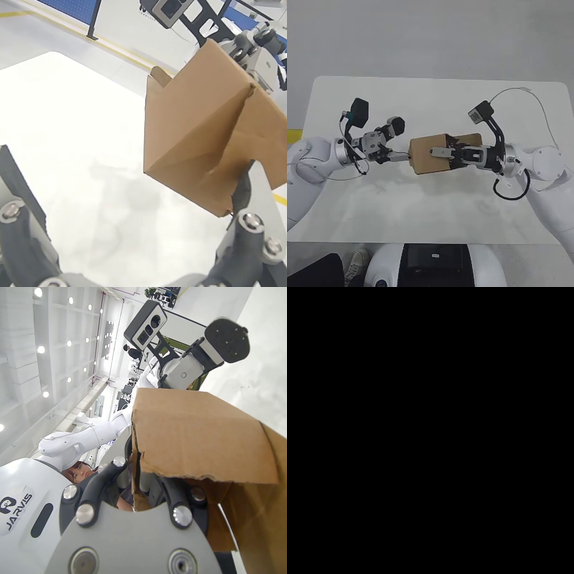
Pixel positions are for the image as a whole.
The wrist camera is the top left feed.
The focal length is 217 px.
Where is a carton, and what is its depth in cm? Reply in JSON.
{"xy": [220, 126], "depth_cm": 11.7}
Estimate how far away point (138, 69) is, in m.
2.869
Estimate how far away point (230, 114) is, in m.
0.112
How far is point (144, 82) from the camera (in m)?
2.594
